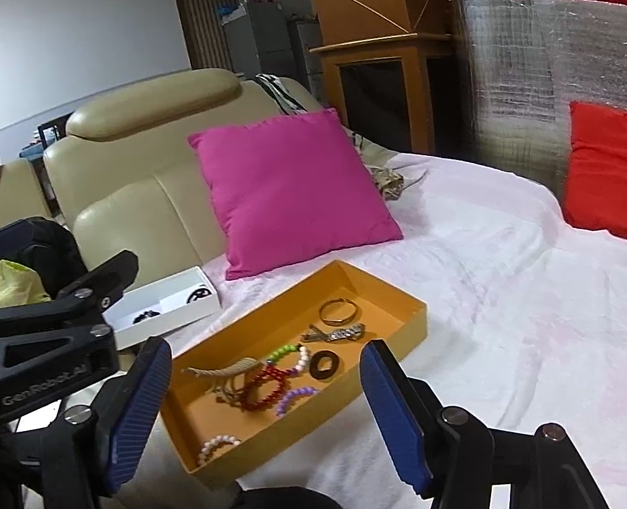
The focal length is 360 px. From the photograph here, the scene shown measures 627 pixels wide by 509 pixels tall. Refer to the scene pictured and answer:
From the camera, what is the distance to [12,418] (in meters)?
0.081

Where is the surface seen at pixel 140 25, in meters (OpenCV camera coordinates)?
(-2.008, -2.830, 3.416)

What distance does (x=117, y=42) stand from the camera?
3.302 metres

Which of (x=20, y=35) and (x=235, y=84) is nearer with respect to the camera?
(x=235, y=84)

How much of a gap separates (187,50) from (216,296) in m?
4.505

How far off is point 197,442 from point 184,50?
478.6 cm

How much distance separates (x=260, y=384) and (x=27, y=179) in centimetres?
88.4

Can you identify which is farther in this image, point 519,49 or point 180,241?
point 519,49

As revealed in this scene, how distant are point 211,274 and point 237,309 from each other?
156mm

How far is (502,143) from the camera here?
1.106 metres

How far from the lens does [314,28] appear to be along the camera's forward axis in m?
4.488

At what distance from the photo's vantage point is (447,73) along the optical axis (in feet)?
3.518

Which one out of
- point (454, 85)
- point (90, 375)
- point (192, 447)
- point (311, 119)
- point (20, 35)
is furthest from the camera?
point (20, 35)

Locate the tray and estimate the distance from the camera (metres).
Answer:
(375, 298), 0.577 metres

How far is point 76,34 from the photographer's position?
2.938 metres

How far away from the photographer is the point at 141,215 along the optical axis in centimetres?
75.3

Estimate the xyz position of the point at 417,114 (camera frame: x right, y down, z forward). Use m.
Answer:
(0.345, -0.444, 1.076)

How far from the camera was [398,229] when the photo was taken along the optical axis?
81.9 centimetres
